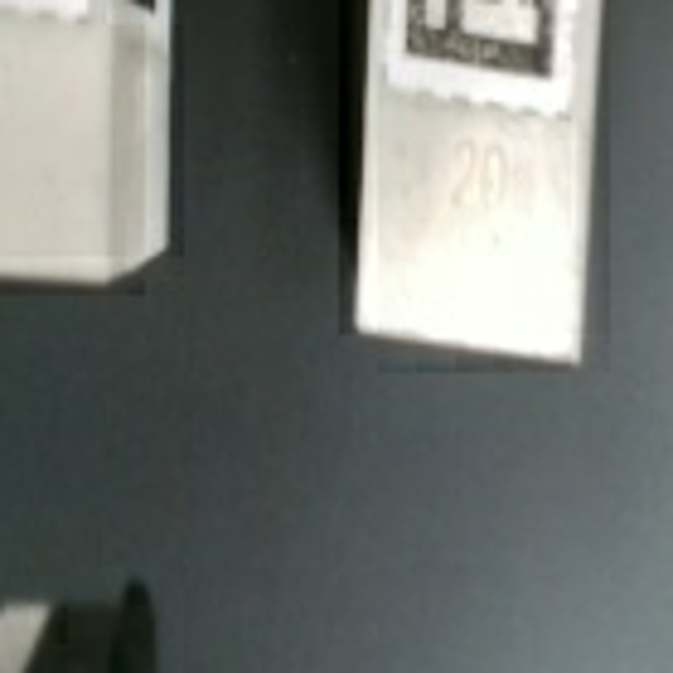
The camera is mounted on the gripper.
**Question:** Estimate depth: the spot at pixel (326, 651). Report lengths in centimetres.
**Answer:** About 13.4 centimetres from the camera.

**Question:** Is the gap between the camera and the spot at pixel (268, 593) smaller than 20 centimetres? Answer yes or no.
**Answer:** yes

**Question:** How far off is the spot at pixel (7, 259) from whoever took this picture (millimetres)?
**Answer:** Close to 99 millimetres.

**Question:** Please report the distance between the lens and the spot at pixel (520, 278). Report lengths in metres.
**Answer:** About 0.096 metres from the camera.

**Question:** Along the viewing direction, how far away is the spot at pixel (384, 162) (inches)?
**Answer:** 3.8 inches.

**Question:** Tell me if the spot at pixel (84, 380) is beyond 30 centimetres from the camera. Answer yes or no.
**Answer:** no

